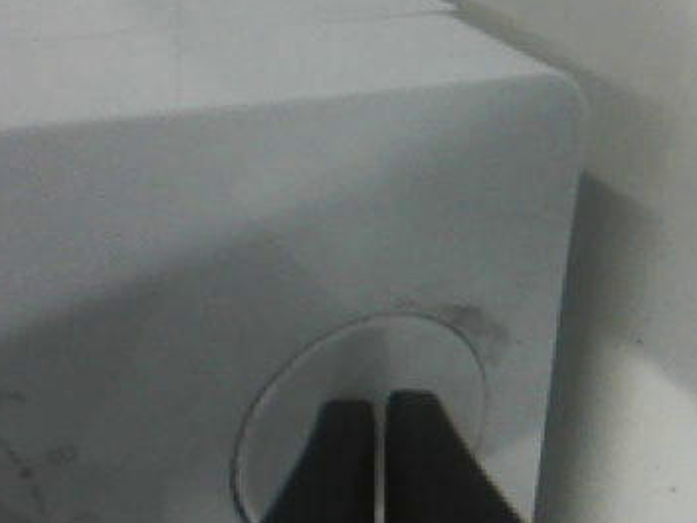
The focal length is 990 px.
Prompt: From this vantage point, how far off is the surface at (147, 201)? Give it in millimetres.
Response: 98mm or so.

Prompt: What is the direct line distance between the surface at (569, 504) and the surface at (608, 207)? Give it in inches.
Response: 2.0in or so.

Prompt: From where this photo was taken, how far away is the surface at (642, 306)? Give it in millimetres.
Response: The surface at (642, 306) sits about 139mm away.

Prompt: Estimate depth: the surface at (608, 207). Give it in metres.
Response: That's 0.143m.

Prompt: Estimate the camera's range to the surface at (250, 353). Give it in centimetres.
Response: 11.0cm from the camera.

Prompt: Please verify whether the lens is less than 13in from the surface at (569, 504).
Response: Yep.

